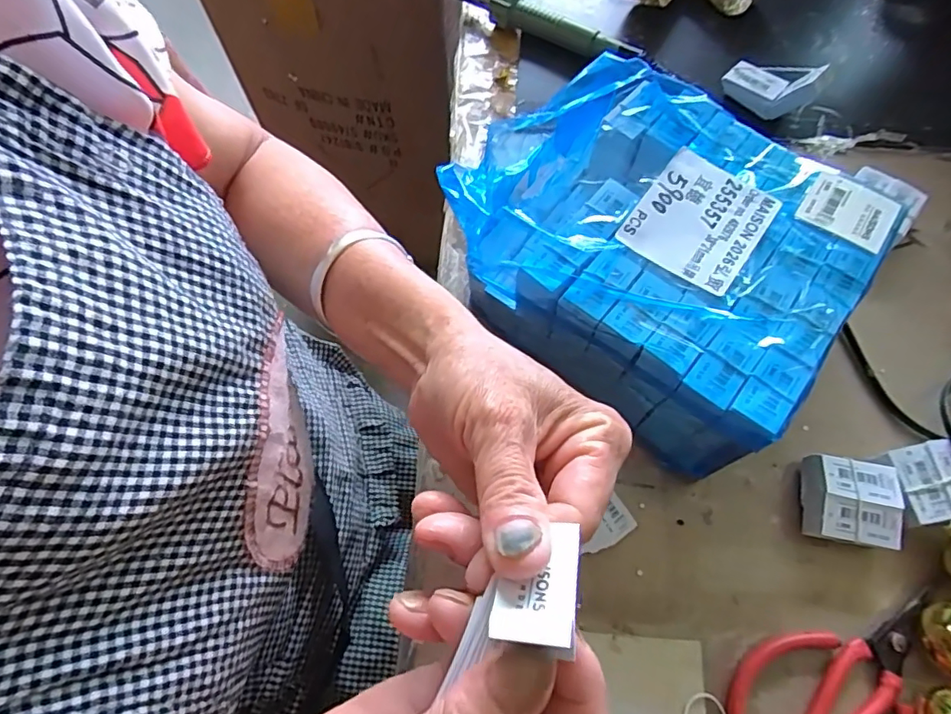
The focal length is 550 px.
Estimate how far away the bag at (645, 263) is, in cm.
31.1
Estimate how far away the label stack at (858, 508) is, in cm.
28.7
